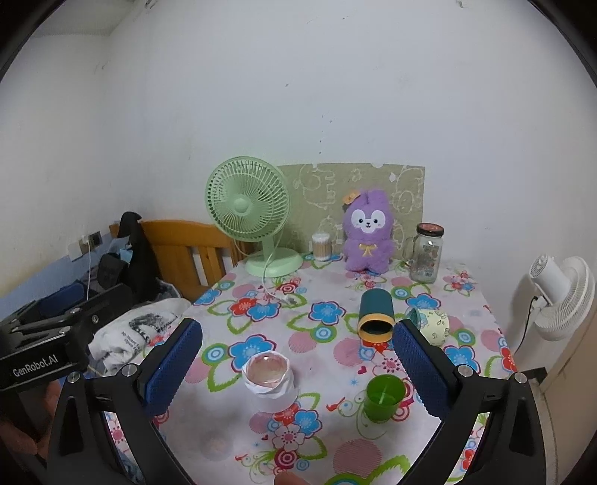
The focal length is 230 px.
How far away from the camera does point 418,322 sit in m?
0.318

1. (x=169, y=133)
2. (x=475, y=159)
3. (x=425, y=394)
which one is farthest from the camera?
(x=169, y=133)

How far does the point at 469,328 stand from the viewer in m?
0.346

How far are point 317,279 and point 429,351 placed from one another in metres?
0.520

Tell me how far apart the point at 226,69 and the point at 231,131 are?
0.240 m

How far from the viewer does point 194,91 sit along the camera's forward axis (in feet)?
2.040

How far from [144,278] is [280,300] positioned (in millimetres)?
726

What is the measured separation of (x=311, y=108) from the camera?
562 mm

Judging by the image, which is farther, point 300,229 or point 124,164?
point 124,164

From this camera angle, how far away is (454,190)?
52.6 centimetres

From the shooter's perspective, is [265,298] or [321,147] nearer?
[265,298]

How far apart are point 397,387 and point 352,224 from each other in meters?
0.434

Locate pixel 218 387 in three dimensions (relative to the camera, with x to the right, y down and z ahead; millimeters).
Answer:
(-123, 208, 304)

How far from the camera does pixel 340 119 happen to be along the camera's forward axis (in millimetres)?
554

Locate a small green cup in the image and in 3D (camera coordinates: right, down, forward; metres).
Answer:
[384, 397], at (0.122, 0.196, 0.256)

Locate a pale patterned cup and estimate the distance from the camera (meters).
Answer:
(429, 325), 0.309 meters

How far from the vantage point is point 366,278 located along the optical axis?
574 mm

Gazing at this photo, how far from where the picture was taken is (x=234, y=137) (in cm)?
66.2

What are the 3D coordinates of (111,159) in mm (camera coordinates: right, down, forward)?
(-1018, -530, 874)

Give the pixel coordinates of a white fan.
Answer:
[560, 299]
